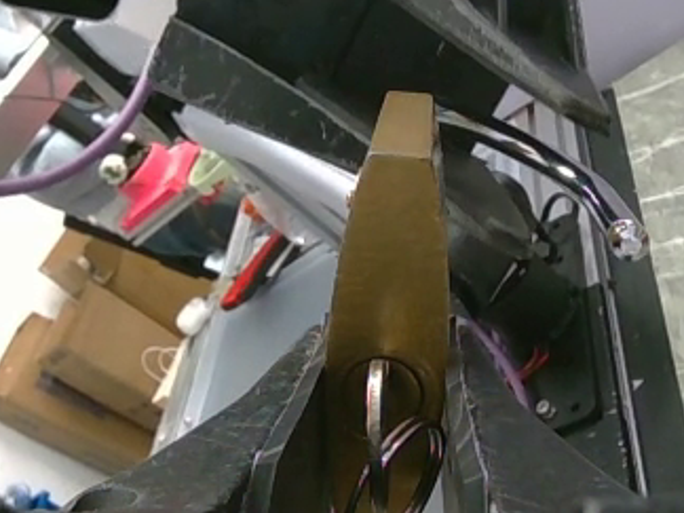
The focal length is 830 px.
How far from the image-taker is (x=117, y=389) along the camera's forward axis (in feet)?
8.263

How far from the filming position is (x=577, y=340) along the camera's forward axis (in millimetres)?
577

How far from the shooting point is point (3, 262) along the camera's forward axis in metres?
2.657

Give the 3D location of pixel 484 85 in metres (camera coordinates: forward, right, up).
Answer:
(0.252, 0.044, 0.053)

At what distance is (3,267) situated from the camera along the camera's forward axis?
265.1 cm

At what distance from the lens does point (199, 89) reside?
23.8 centimetres

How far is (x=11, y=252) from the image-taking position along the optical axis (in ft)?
8.799

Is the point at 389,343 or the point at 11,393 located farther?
the point at 11,393

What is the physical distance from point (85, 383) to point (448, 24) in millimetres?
2484

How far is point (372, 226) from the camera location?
111mm

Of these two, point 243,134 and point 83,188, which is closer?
point 243,134

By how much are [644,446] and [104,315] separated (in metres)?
2.247

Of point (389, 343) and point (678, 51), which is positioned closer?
point (389, 343)

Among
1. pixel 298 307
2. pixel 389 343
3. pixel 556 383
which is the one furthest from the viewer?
pixel 298 307

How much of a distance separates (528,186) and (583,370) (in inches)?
9.21

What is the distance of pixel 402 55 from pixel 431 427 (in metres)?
0.156

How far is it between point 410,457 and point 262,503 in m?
0.035

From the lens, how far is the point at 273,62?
246 mm

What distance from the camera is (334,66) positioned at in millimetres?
249

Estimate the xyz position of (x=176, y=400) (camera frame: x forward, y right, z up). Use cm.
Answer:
(101.9, -19.6, -17.1)

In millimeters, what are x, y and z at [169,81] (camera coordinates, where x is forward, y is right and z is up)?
(240, -48, 50)

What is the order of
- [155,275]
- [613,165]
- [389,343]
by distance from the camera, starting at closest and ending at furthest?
[389,343]
[613,165]
[155,275]

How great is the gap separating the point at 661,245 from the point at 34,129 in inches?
30.51
